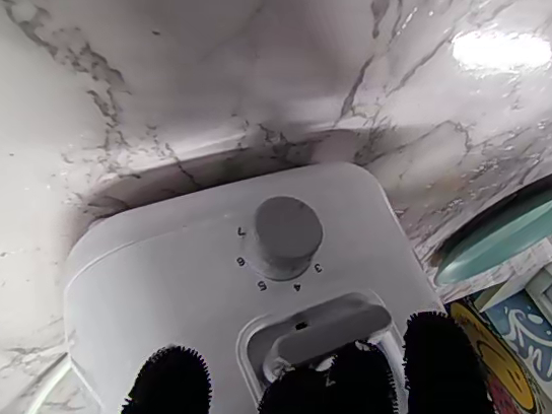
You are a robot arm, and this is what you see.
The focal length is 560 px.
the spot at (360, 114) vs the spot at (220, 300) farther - the spot at (360, 114)
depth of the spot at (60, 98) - 6.5 inches
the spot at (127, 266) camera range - 7.4 inches
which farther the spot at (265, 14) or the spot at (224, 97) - the spot at (224, 97)
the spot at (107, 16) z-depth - 5.8 inches
